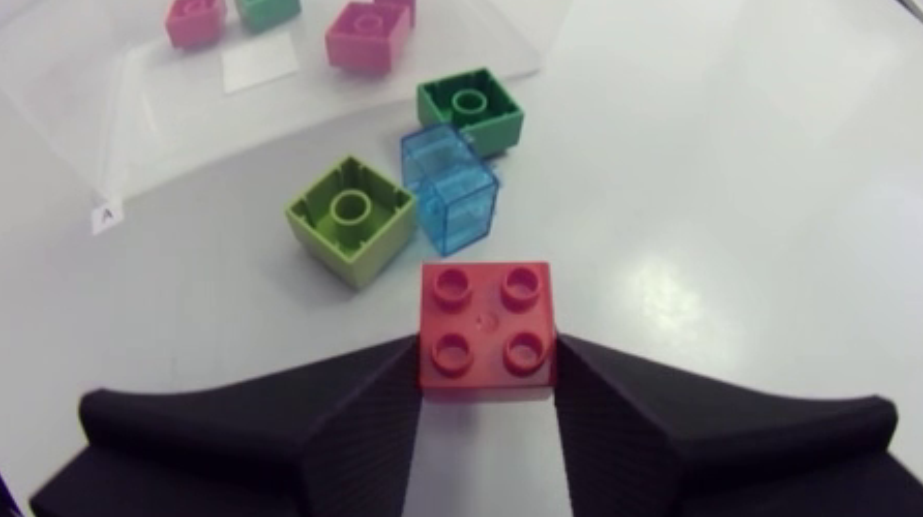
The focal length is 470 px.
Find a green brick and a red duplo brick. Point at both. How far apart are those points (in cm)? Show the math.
Green brick: pixel (462, 100), depth: about 18.4 cm
Red duplo brick: pixel (487, 300), depth: about 10.8 cm
Difference across the image: about 6.8 cm
Depth difference = 18.4 - 10.8 = 7.6 cm
Straight-line distance = sqrt(difference across the image^2 + depth difference^2) = sqrt(6.8^2 + 7.6^2) = 10.2 cm
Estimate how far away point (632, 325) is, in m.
0.155
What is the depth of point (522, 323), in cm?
10.6
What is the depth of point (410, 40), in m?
0.175
